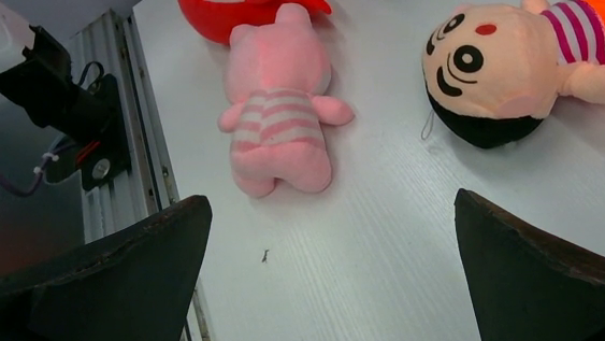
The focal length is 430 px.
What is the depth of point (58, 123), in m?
0.522
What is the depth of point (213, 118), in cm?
51.1
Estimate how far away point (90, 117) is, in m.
0.544
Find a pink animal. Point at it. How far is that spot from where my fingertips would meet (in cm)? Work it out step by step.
Where the fingertips would meet: pixel (330, 202), depth ≈ 14.9 cm
Pink animal: pixel (277, 71), depth ≈ 40.4 cm
Ahead = object depth - fingertip depth = 40.4 - 14.9 = 25.5 cm
Right of the fingertips ≈ -5.9 cm
Down from the fingertips ≈ -9.1 cm
Distance = √(ahead² + right² + down²) = √(25.5² + (-5.9)² + (-9.1)²) = 27.7 cm
